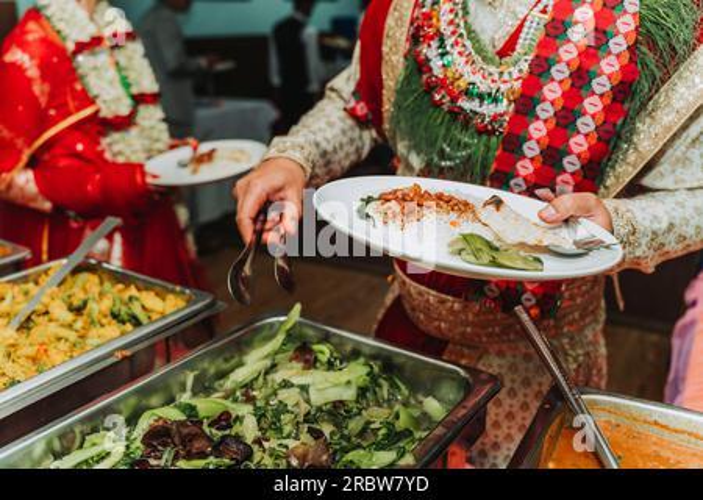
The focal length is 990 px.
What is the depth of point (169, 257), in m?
1.337
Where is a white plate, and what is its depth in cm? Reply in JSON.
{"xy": [442, 233], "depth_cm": 89.4}
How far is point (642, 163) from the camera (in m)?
0.959
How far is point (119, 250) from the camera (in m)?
1.283
